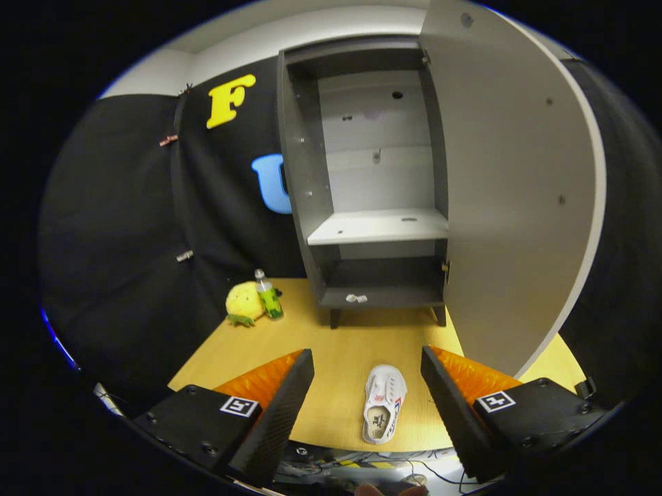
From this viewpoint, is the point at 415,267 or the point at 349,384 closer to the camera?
the point at 349,384

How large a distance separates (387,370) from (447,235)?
363mm

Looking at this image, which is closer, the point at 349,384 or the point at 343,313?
the point at 349,384

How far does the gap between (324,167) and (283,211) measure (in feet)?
0.91

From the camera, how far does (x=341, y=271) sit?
0.73m

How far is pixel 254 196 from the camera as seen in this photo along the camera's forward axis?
34.96 inches

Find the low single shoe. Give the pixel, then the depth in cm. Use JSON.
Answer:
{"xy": [383, 401], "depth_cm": 31.1}

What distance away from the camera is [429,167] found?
0.64 metres

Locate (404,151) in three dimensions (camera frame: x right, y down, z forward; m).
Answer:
(0.223, -0.363, 0.641)

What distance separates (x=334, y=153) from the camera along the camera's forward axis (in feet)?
2.31

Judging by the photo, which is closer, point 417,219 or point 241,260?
point 417,219

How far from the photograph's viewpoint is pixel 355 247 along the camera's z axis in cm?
78.3

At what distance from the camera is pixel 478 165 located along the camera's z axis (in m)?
0.26

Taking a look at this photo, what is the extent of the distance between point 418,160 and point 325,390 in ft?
2.60

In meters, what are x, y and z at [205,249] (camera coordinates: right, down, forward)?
(-0.646, 0.003, 1.030)

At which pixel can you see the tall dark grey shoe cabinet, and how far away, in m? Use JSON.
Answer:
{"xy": [367, 179], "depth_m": 0.714}

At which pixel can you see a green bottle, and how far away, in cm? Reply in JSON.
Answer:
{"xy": [268, 296], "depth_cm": 71.6}

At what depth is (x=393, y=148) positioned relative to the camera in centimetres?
64.7

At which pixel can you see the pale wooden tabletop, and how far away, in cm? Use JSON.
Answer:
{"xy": [341, 344], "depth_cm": 56.5}

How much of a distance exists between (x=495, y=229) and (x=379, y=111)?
61.4 cm

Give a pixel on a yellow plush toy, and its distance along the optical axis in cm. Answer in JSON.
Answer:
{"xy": [242, 302], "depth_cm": 72.5}

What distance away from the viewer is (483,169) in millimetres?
246
